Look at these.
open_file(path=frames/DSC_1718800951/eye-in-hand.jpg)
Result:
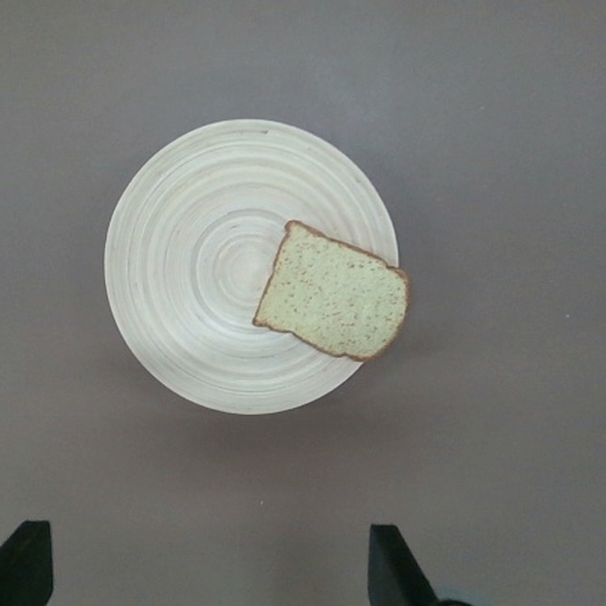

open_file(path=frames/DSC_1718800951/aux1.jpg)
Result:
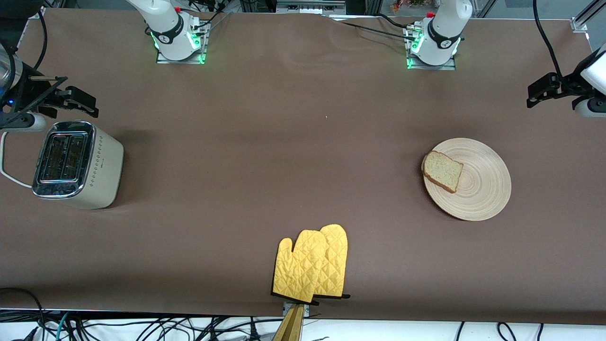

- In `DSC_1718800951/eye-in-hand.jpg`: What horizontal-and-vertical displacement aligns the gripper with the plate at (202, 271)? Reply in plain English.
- Slide 39mm to the left and 91mm up.
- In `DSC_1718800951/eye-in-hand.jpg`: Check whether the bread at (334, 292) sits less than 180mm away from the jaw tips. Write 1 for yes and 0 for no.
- 0
